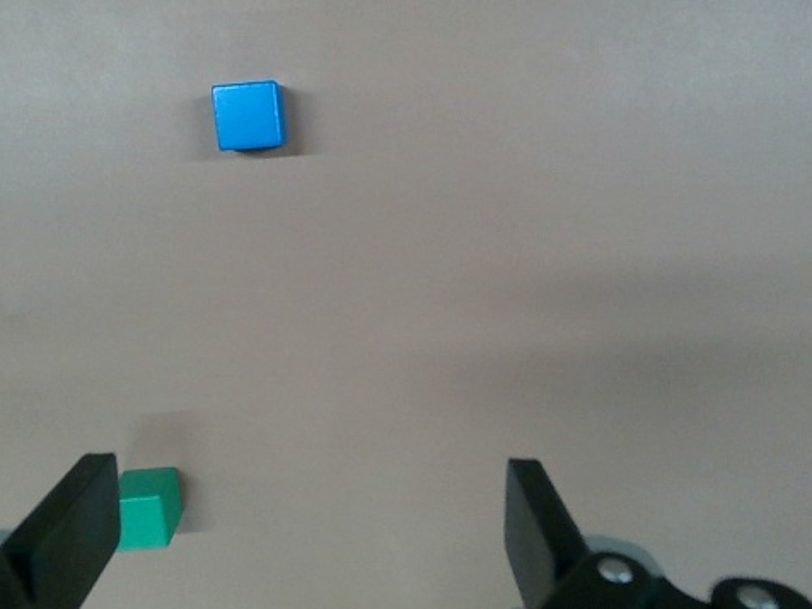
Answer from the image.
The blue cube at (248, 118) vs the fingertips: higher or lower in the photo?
Higher.

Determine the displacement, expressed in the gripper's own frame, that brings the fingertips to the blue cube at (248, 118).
Left: 7.4 cm / up: 10.8 cm / forward: 35.9 cm.

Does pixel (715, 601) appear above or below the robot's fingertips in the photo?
Below.

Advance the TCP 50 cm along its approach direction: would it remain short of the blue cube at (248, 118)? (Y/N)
N.

